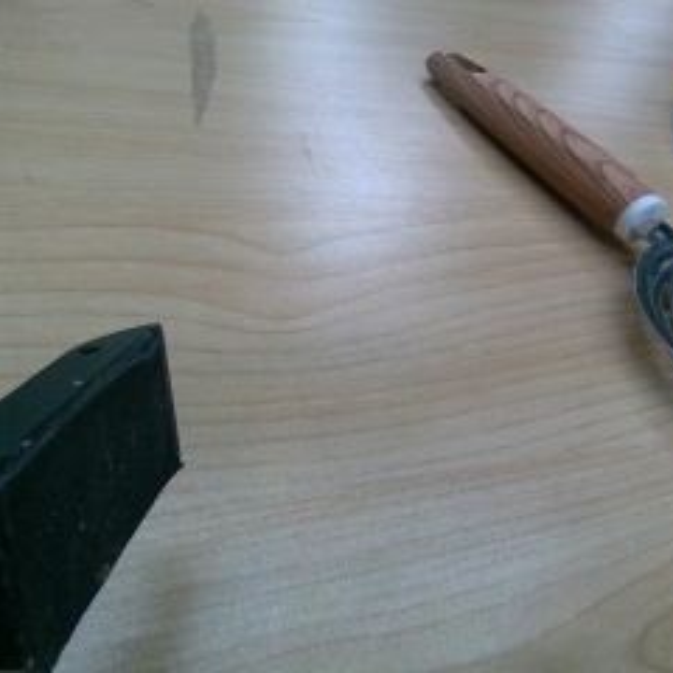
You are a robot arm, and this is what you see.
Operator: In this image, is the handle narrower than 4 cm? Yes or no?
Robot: Yes
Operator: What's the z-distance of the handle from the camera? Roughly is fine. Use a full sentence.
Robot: In this image, the depth of the handle is roughly 20 cm.
